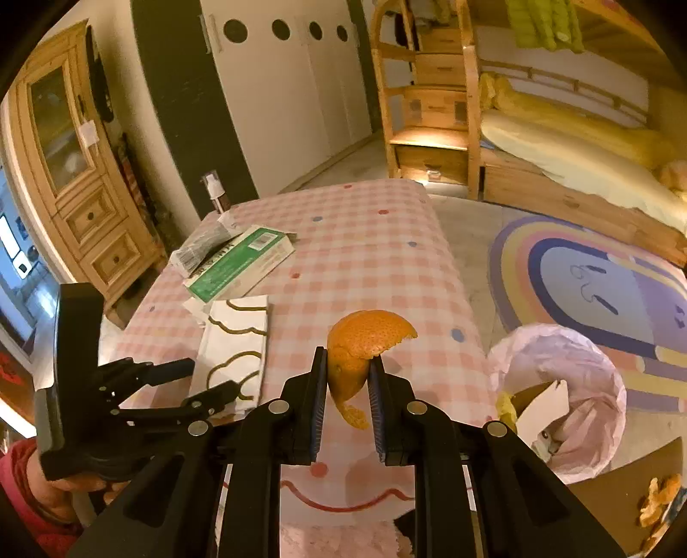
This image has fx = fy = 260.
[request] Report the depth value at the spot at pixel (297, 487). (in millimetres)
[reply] 141
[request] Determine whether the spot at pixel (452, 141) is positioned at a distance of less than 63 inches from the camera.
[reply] Yes
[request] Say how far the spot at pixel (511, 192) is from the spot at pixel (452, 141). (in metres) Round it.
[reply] 0.39
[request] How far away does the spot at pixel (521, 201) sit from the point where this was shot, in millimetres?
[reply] 1027
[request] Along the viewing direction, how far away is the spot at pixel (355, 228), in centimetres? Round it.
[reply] 35
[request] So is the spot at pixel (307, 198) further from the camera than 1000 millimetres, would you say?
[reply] No
